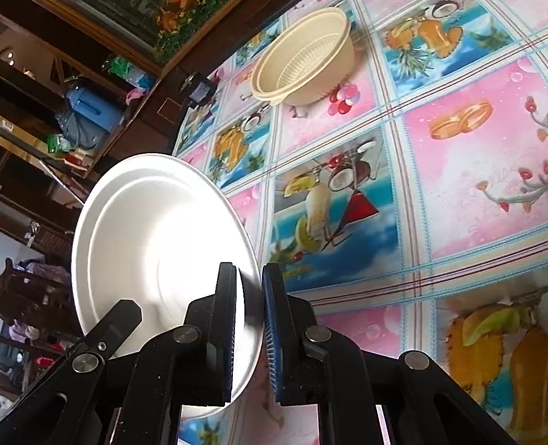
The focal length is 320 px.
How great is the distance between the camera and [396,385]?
0.226 ft

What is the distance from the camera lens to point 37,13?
1.05 metres

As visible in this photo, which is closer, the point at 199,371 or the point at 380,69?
the point at 199,371

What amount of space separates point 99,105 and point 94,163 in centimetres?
42.4

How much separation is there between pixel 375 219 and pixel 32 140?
7.590ft

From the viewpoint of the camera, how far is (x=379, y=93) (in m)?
0.27

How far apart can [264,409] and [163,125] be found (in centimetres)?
153.9

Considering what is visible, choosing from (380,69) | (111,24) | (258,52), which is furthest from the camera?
(111,24)

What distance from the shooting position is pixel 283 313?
0.301 feet

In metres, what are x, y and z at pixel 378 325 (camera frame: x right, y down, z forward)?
(0.065, 0.065, 0.187)

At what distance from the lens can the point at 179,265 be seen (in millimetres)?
179

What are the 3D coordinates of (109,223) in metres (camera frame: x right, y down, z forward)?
(-0.096, 0.002, 0.171)

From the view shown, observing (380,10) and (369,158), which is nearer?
(369,158)

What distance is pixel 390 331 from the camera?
0.588ft

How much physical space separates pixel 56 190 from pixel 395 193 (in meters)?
4.23

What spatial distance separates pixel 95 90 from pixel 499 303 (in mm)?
1893

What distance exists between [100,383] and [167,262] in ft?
0.40

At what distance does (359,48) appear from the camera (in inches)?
12.47

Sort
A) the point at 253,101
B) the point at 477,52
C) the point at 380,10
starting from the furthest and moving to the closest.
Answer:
1. the point at 253,101
2. the point at 380,10
3. the point at 477,52

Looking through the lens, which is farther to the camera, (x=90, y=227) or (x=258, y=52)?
(x=258, y=52)

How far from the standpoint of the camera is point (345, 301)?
0.696 feet

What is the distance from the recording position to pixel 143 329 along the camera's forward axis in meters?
0.18

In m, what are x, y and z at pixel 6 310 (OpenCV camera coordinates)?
(-1.109, 0.406, 0.976)
